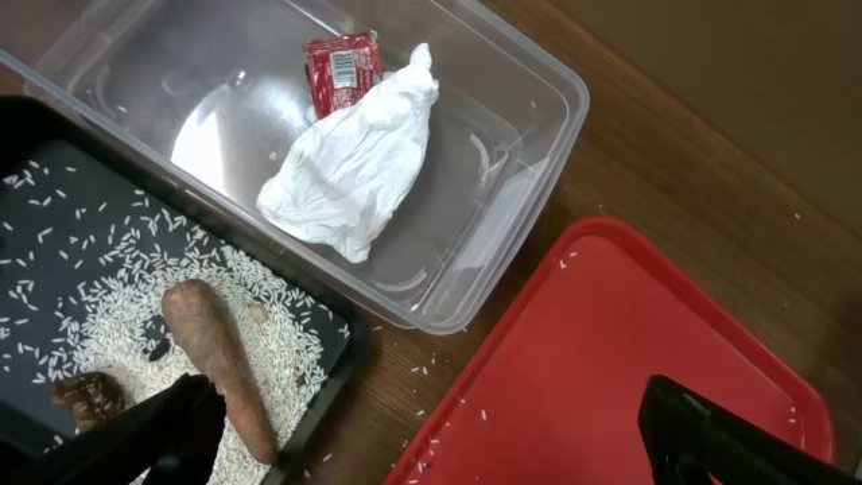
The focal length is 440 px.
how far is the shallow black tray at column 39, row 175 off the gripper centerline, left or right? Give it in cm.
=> 26.0 centimeters to the left
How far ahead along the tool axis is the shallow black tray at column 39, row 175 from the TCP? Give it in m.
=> approx. 0.207 meters
